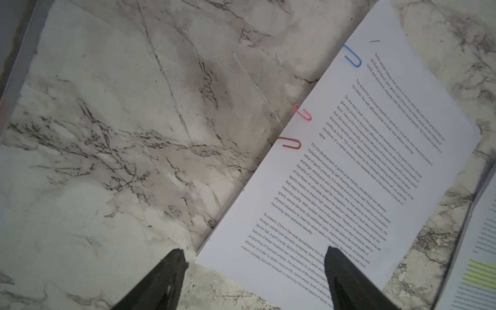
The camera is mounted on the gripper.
(1) Suppose the image is mirrored top-to-bottom; is the red paperclip seen at <297, 106> then positioned lower in it than the blue paperclip seen at <348, 48>?
Solution: No.
(2) Would a rule saying the gripper must be to the right of the blue paperclip seen at <348, 48>, in the camera's view, be satisfied?
Solution: No.
(3) Would nudging the blue paperclip seen at <348, 48> a little to the right in the camera's view make the gap between the blue paperclip seen at <348, 48> and the gripper smaller or larger?
Solution: Larger.
